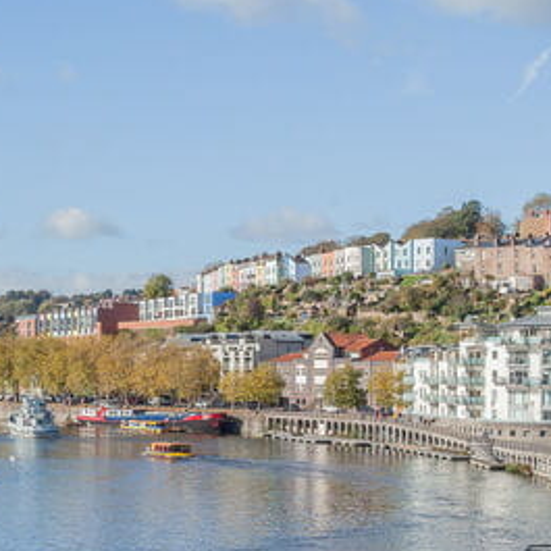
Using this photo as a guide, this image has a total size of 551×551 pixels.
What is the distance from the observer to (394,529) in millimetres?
67839

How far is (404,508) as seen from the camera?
253ft

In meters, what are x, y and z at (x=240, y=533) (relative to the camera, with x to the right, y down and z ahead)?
(-1.80, 13.26, 66.84)

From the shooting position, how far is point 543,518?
71988 millimetres

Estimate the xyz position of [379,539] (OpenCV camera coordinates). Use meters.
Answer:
(5.09, 12.94, 64.02)

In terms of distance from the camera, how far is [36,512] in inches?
2996

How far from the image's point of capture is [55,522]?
71.1 m

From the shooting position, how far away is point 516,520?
233 ft

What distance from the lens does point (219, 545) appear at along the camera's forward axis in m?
62.3

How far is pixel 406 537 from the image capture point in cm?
6461

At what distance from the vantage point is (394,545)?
61.9 m
